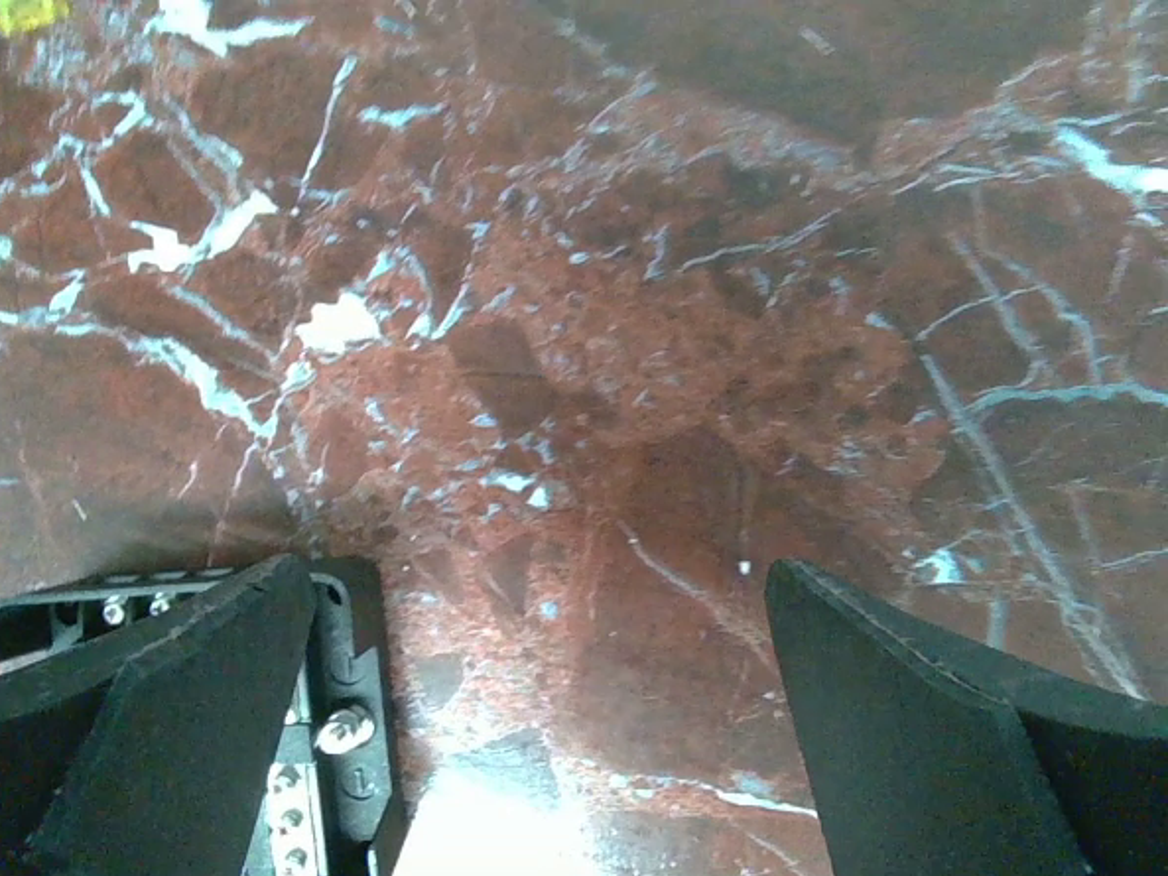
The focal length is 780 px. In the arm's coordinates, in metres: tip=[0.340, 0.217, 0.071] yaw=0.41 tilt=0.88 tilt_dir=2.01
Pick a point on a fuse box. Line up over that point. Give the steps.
Fuse box: pixel (312, 756)
Spot straight below the gripper: (532, 547)
Error right in the image ≈ -0.052 m
Error up in the image ≈ -0.048 m
Image right, in the arm's axes = (cos(yaw), sin(yaw)) = (cos(0.41), sin(0.41)) = (0.917, 0.399)
Image up, in the arm's axes = (-sin(yaw), cos(yaw)) = (-0.399, 0.917)
Move = error right · image right + error up · image up = -0.052 · (0.917, 0.399) + (-0.048) · (-0.399, 0.917) = (-0.029, -0.065) m
Goal = tip + move = (0.340, 0.217) + (-0.029, -0.065) = (0.311, 0.152) m
Distance to move = √((-0.029)² + (-0.065)²) = 0.071 m
Lined up before the move (within 0.02 m)? 0.071 ≥ 0.02, so no
